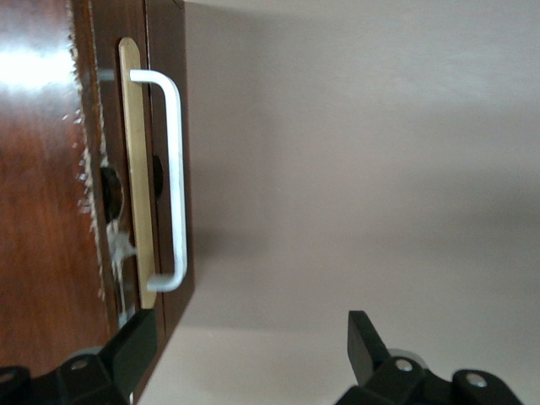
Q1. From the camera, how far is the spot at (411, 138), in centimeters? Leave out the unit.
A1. 38

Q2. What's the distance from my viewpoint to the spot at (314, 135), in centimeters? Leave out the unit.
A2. 38

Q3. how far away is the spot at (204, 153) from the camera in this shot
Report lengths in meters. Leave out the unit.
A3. 0.39

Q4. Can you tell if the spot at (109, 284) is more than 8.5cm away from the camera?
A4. Yes.

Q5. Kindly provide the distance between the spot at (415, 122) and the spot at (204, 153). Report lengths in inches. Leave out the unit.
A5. 10

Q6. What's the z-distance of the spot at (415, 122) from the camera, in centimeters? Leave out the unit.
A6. 37

